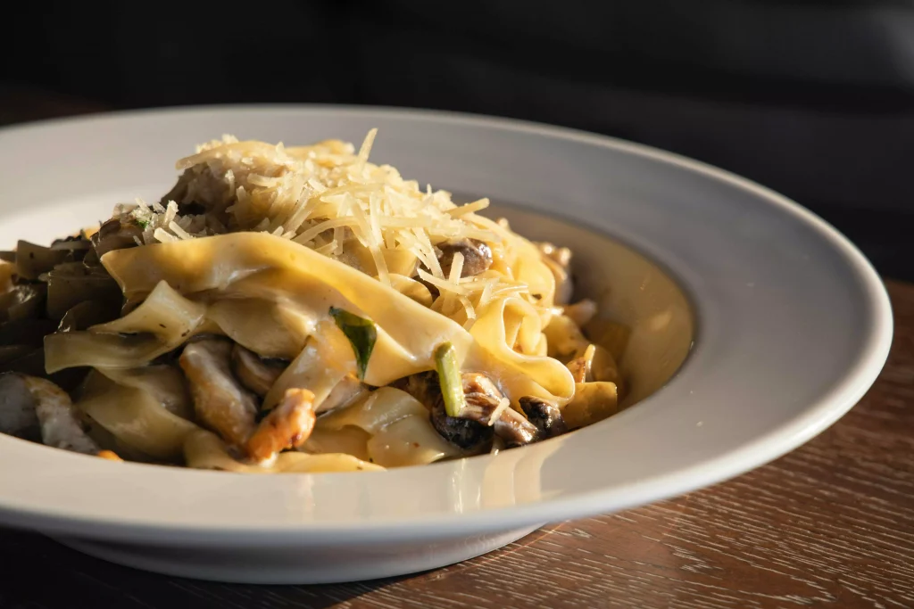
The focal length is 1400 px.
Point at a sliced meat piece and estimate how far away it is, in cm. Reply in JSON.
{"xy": [219, 390], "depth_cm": 30.7}
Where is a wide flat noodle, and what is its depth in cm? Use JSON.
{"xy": [343, 292], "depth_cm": 32.4}
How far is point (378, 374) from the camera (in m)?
0.32
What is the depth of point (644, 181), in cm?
44.3
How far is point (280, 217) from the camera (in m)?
0.33
